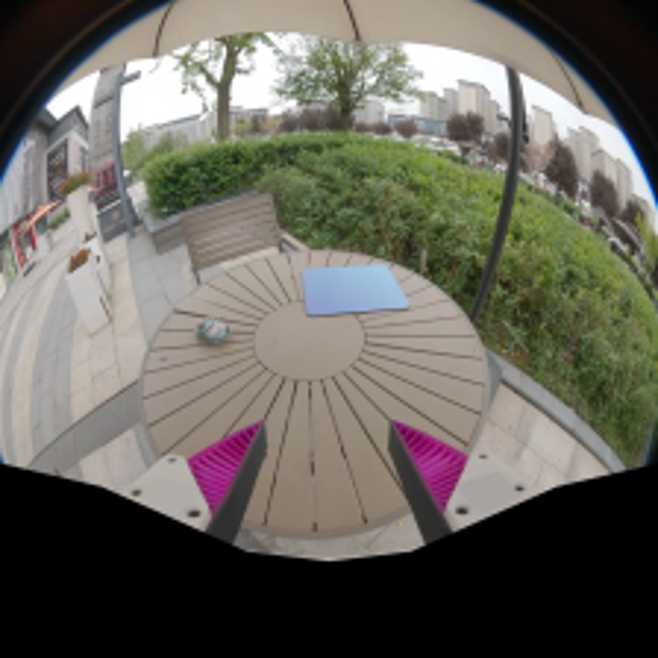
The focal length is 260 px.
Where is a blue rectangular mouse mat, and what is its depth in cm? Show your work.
Position in the image: (356, 292)
Edge pixels: (303, 293), (397, 286)
Size in the image = sqrt((397 - 303)^2 + (293 - 286)^2) = 94 px
Physical size: about 25.9 cm
Depth = focal length * physical size / size in the image = 260 * 25.9 / 94 = 71.6 cm
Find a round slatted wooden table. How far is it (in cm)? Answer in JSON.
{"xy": [309, 398], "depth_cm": 45.4}
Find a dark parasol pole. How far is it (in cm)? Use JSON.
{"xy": [506, 207], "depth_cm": 67.9}
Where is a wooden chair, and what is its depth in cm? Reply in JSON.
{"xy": [233, 230], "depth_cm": 112.9}
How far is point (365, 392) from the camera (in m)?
0.457
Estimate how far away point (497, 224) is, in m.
0.742
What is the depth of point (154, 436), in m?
0.362
